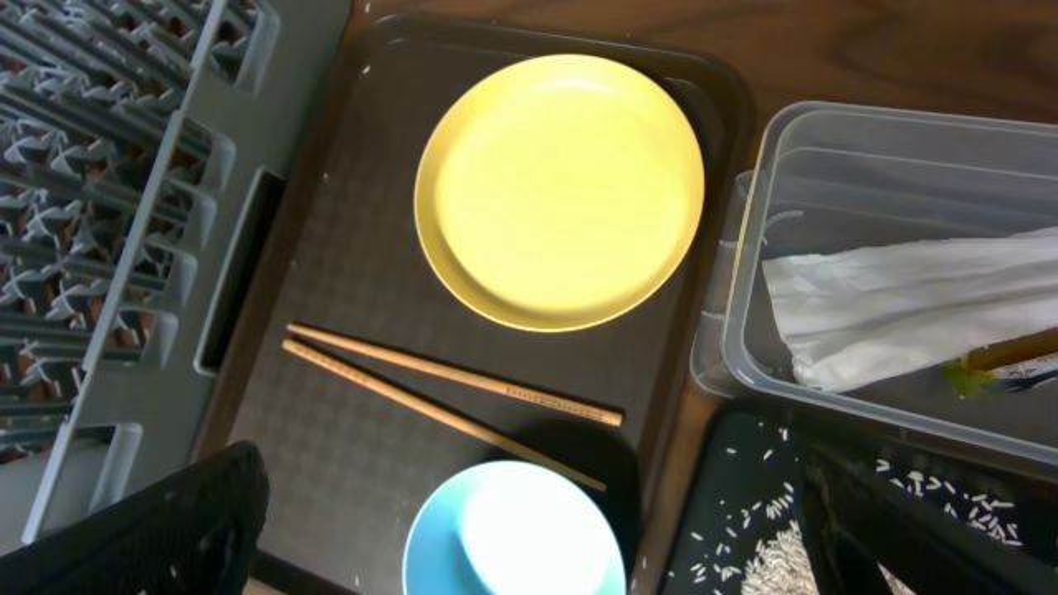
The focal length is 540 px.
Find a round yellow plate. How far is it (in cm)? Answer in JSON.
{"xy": [559, 184], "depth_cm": 36.1}
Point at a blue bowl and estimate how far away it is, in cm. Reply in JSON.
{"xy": [513, 534], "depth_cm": 32.0}
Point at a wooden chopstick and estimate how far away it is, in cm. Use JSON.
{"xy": [589, 412], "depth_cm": 33.2}
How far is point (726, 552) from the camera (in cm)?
30.3
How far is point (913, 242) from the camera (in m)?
0.303
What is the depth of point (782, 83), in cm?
34.8
